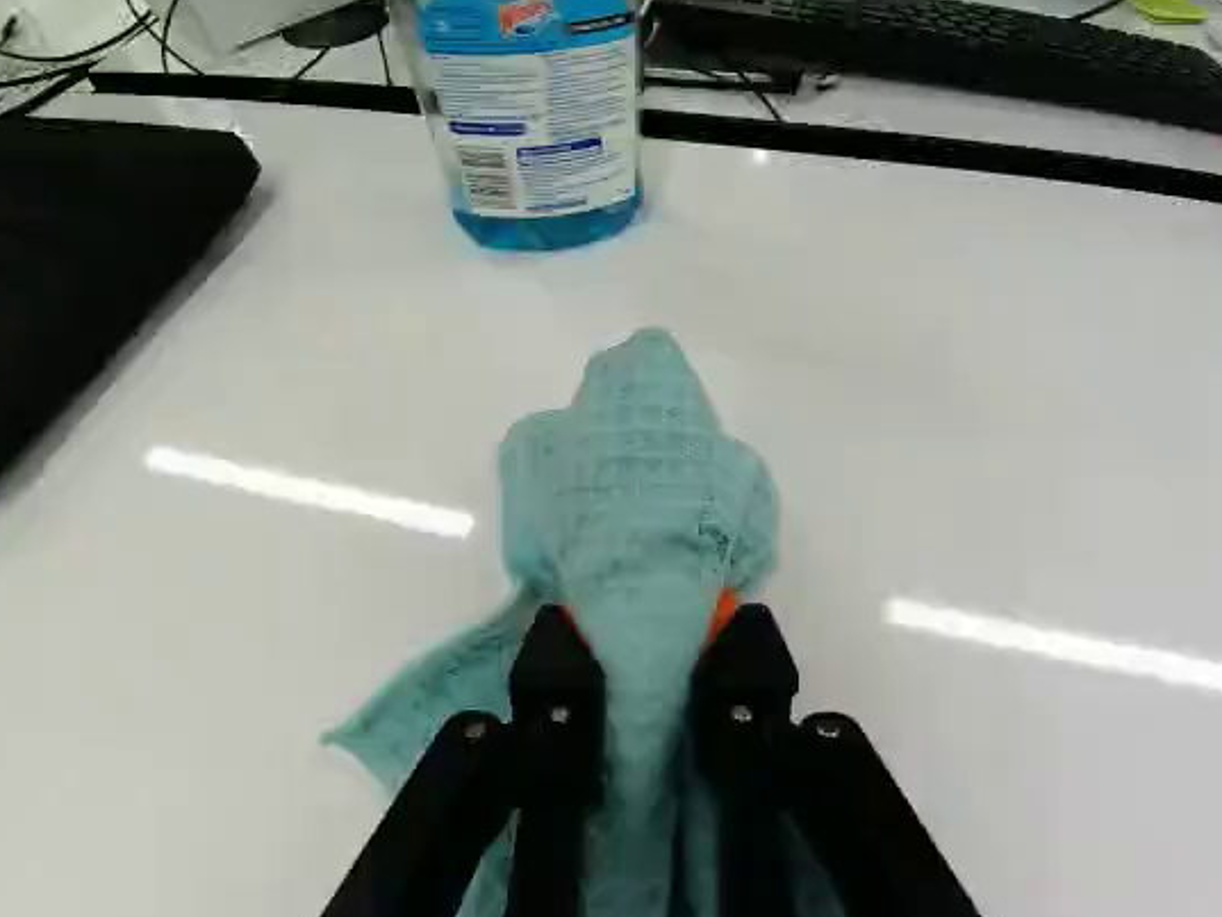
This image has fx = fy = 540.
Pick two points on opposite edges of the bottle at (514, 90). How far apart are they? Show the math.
True size: about 10.3 cm
Opposite edges: (417, 91), (635, 89)
Size in pixels = sqrt((635 - 417)^2 + (91 - 89)^2) = 218 px
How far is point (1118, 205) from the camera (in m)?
0.34
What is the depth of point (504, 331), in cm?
28.5
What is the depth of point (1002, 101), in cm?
39.6
